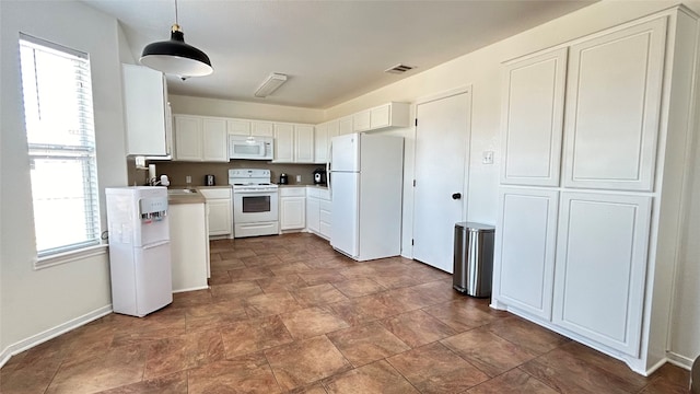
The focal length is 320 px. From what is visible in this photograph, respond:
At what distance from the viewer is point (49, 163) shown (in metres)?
2.35

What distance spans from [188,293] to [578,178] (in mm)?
3553

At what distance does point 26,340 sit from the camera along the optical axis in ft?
7.20

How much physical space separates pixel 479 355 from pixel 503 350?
200mm

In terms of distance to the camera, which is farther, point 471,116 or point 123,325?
point 471,116

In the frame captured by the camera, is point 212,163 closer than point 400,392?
No

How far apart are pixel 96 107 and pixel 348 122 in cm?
345

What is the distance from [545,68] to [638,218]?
1239 mm

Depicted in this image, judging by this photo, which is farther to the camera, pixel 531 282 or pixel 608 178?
pixel 531 282

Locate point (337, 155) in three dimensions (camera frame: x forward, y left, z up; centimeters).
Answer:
(468, 19, 60)

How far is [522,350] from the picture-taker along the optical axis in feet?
7.35

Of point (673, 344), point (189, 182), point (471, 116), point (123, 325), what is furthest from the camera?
point (189, 182)

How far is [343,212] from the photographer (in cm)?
459

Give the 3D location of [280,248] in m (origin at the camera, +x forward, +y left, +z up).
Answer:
(5.04, 1.10, -0.82)

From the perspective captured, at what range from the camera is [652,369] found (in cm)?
202

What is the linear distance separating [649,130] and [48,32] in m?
4.06

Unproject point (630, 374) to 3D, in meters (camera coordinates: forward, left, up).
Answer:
(1.98, -1.75, -1.11)

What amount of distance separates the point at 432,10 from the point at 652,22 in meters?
1.39

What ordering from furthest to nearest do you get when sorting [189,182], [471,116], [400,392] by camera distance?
[189,182]
[471,116]
[400,392]

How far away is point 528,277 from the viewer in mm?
2617

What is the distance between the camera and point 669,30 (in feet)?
5.99

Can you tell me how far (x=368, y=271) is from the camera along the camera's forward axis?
3.93m

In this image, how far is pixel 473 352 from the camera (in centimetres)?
221
